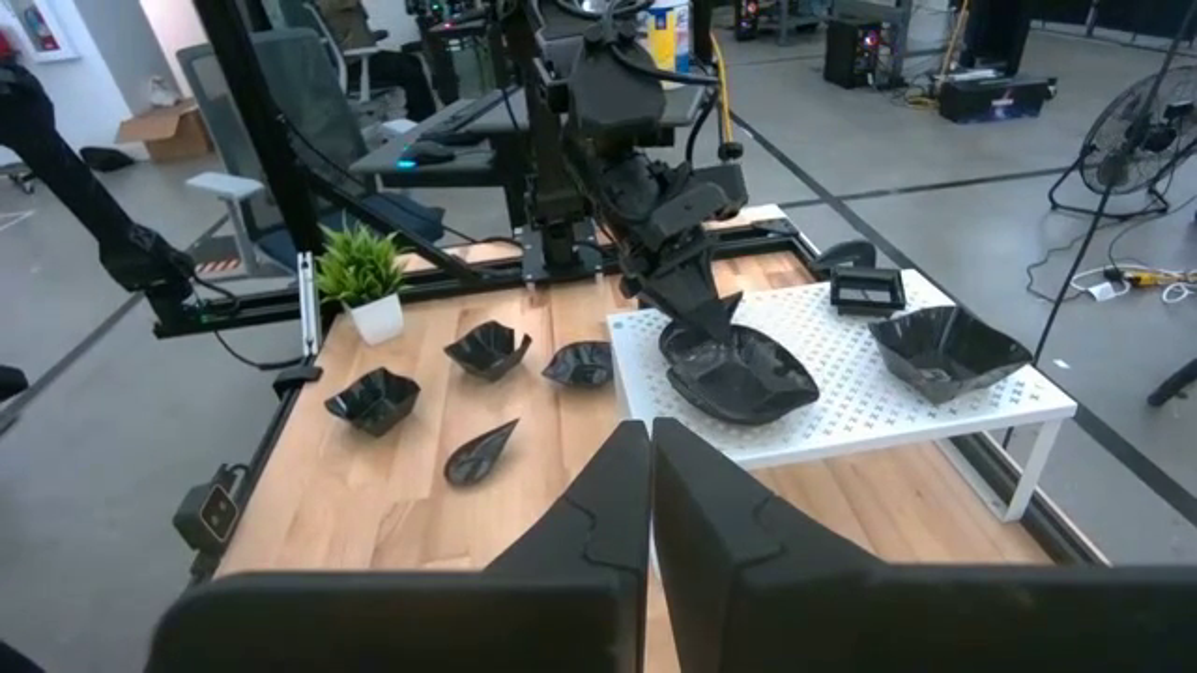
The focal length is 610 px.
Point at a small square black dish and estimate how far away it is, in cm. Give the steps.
Position in the image: (945, 352)
Edges: (889, 369), (996, 330)
Size in pixels = √((996 - 889)² + (369 - 330)²) = 114 px
Physical size ≈ 9.2 cm
Depth = focal length · physical size / size in pixels = 610 · 9.2 / 114 = 49.2 cm
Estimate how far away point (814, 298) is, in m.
0.592
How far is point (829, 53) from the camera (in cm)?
495.2
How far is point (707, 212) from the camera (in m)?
0.407
